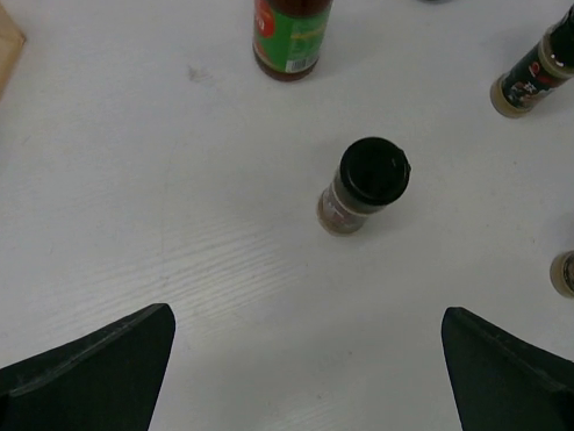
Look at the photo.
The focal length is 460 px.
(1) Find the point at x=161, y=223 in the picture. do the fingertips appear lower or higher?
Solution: Lower.
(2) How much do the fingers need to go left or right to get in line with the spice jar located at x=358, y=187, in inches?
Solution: 1.0 in right.
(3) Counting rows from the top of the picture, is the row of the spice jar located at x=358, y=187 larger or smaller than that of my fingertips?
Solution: Smaller.
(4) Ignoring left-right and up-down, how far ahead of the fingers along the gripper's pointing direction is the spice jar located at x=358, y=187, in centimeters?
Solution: Roughly 11.3 cm.
